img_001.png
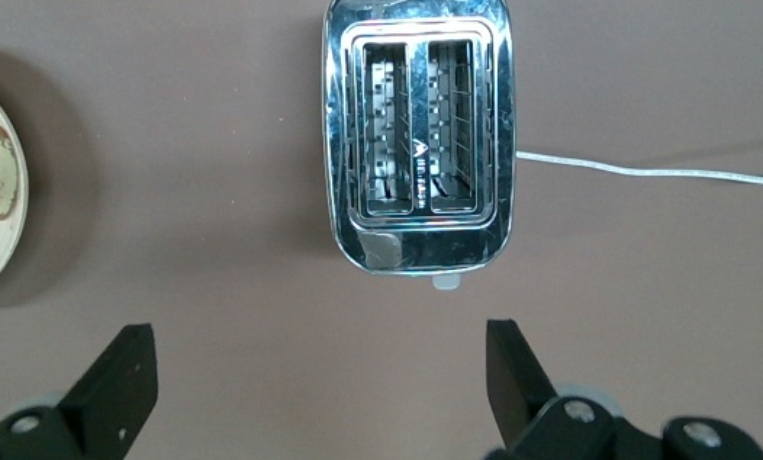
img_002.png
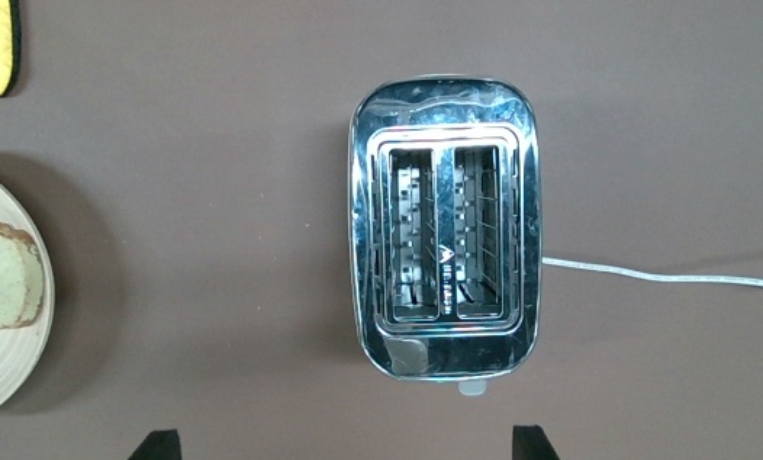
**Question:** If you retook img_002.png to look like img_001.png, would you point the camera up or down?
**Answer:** Down

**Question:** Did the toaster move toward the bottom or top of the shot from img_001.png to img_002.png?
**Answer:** Bottom

